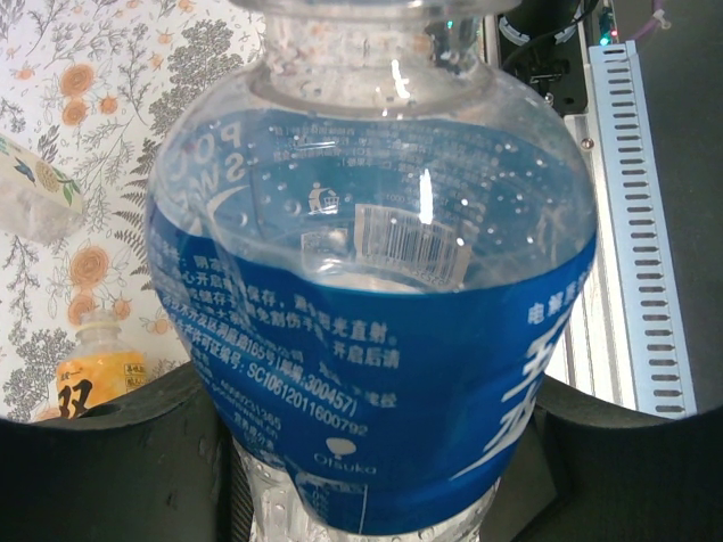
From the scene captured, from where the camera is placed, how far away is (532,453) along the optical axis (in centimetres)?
7.5

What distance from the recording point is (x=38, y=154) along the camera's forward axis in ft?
1.50

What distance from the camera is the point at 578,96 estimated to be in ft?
1.27

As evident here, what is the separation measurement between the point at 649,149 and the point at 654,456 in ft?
1.34

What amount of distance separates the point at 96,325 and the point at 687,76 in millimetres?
538

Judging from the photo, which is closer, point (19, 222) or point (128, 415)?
point (128, 415)

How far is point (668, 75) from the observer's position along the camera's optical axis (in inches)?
15.30

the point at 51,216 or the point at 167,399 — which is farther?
the point at 51,216

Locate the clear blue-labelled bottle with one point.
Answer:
[374,339]

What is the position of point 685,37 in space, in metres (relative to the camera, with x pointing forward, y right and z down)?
(0.396, 0.289, -0.208)

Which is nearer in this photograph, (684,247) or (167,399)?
(167,399)

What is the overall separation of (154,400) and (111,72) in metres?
0.52

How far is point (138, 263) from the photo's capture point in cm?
40.9

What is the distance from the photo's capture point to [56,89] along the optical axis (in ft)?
1.56

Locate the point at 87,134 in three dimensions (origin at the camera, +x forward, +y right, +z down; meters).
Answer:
(0.454, -0.283, -0.141)

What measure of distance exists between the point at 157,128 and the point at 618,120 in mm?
432

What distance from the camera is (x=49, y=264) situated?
0.42 meters

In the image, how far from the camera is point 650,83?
389 mm
